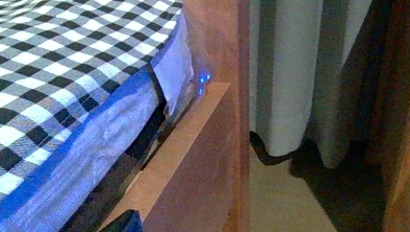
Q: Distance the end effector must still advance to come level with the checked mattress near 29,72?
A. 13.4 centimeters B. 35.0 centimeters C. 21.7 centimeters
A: A. 13.4 centimeters
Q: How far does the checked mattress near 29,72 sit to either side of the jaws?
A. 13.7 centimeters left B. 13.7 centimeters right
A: A. 13.7 centimeters left
